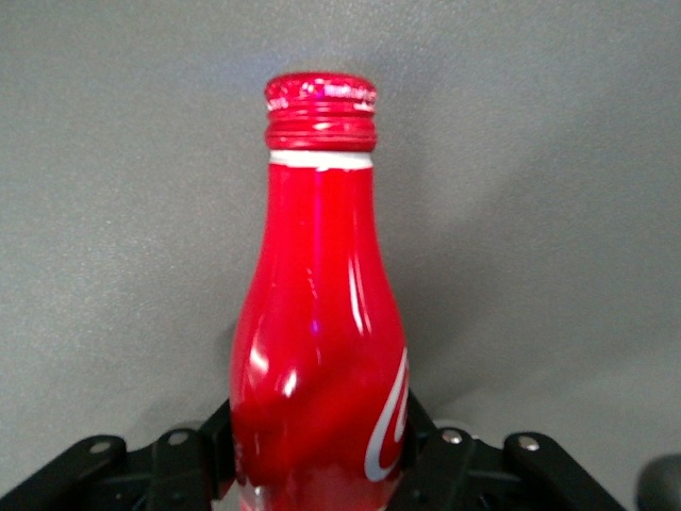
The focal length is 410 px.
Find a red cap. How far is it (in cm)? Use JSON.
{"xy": [320, 111], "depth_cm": 9.8}
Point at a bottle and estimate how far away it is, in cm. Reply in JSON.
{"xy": [317, 362], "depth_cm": 10.0}
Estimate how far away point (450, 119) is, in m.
0.128
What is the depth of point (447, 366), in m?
0.147
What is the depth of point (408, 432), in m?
0.113
